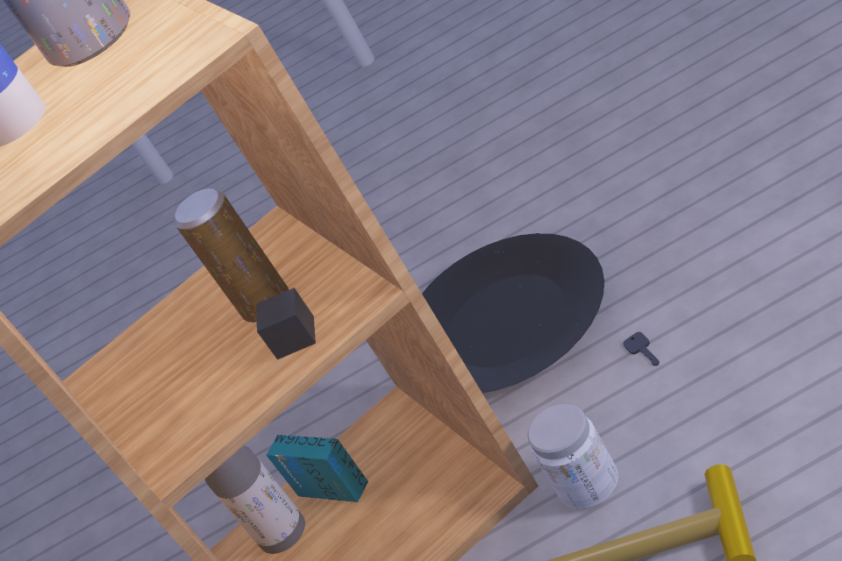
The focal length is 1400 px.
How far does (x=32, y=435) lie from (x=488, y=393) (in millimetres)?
703

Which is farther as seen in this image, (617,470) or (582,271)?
(582,271)

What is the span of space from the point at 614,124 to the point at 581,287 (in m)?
0.32

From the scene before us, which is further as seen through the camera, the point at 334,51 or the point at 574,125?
the point at 334,51

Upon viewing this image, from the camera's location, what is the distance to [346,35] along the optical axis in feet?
7.34

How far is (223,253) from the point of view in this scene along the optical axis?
128.6cm

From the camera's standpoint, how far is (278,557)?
1.54 m

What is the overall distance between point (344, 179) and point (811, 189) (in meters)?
0.66

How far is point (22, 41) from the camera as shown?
300.0cm

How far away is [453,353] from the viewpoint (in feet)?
4.40

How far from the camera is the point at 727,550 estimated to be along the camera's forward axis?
1.28 meters

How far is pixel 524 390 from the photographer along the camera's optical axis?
5.182ft

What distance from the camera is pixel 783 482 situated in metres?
1.34

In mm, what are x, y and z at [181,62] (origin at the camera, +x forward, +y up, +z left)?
(1122, 174, 191)

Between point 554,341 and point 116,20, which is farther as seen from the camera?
point 554,341

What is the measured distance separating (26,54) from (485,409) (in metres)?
0.55

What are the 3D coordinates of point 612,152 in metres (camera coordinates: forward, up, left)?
(1.826, 0.167, -0.249)
